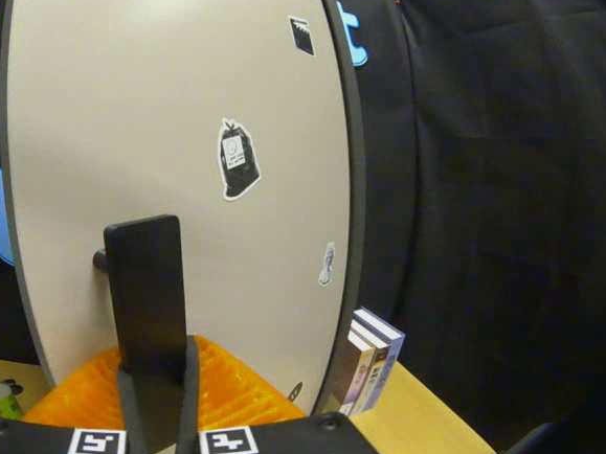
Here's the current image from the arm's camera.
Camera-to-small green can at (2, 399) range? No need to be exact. approx. 0.37 metres
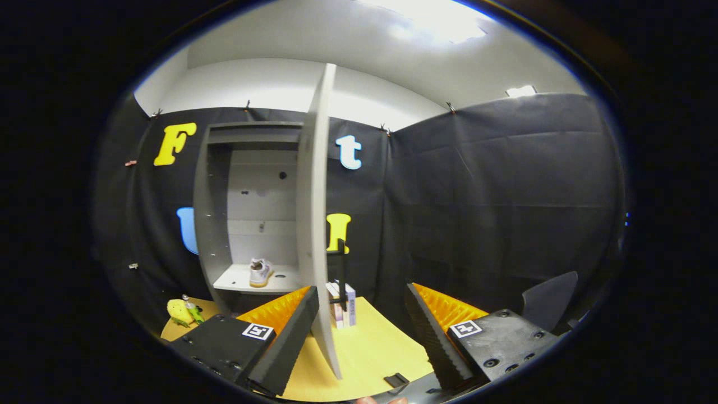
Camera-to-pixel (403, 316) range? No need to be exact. approx. 1.02 metres
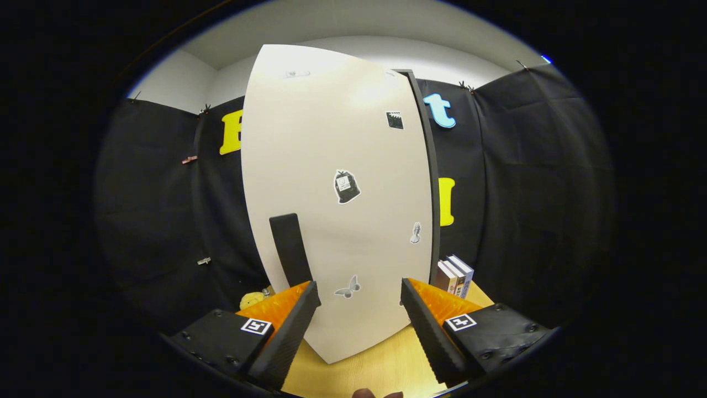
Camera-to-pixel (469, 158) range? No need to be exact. approx. 0.82 metres
